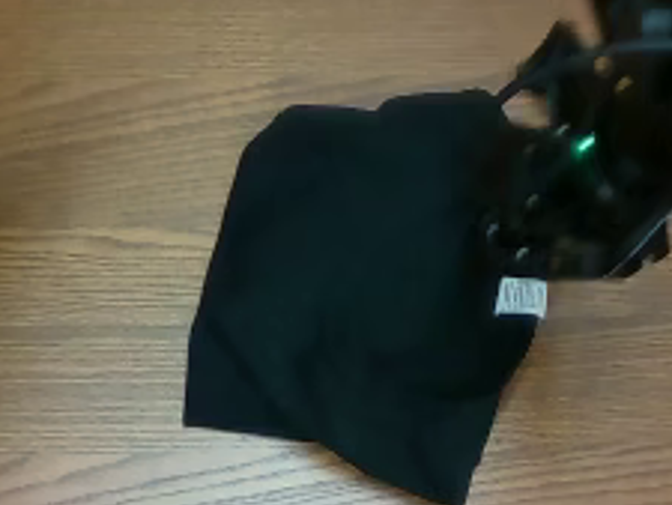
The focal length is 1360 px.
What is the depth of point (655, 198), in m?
0.712
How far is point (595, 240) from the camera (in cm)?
74.4
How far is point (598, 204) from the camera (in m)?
0.726
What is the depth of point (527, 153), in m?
0.749
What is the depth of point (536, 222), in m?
0.729
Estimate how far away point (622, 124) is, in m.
0.695
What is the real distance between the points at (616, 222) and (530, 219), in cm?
4.8
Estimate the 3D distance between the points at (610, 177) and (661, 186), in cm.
2.7
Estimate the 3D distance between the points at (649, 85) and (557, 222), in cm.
12.4
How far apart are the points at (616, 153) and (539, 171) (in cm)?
4.9
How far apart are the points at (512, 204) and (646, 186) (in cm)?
7.2
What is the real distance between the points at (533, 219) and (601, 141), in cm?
5.4
